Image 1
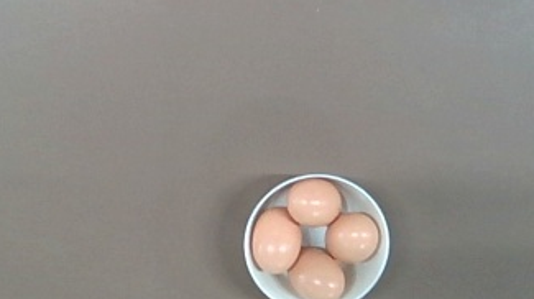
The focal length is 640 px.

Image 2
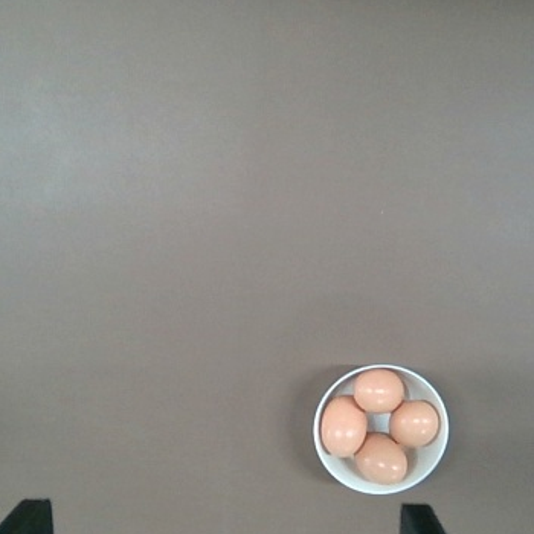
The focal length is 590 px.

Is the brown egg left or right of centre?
right
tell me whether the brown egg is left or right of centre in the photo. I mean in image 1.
right
